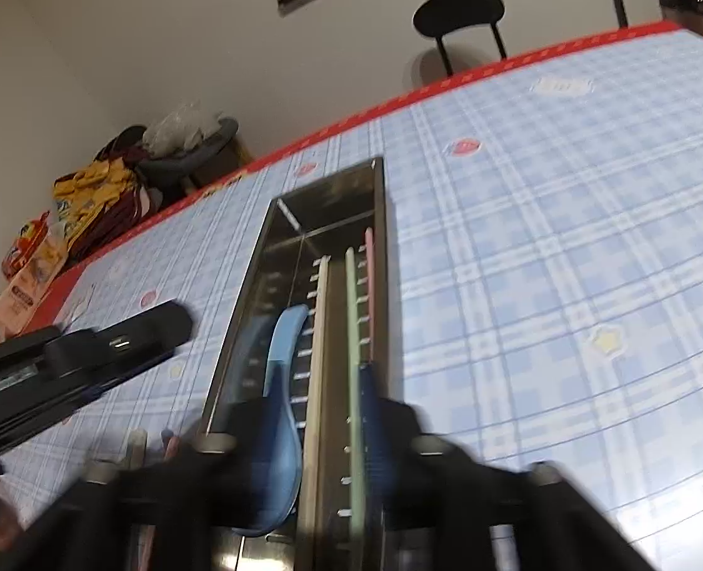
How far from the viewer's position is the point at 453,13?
0.757m

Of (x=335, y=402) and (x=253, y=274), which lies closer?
(x=335, y=402)

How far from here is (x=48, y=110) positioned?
862 mm

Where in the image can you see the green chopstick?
(351, 357)

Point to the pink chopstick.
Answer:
(370, 263)

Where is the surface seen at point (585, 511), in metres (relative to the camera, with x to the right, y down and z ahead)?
(0.051, 0.048, 0.060)

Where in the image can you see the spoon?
(284, 357)

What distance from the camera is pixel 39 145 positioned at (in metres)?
0.824

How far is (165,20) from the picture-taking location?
2.936 ft

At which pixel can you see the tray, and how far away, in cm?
(253, 282), 23.7 cm

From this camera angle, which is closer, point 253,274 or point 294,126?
point 253,274

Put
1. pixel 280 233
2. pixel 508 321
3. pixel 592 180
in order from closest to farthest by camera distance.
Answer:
1. pixel 508 321
2. pixel 592 180
3. pixel 280 233

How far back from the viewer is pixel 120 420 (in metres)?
0.263

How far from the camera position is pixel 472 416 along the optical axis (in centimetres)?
15.9

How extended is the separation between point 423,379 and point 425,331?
0.029m

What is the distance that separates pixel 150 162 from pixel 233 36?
469 millimetres

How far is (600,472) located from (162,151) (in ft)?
3.714

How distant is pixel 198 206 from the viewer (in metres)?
0.500

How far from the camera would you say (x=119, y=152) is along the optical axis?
0.953 meters

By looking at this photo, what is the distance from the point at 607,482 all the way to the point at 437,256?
0.537 feet

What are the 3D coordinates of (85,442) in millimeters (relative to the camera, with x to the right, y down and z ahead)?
(-234, 145, 262)
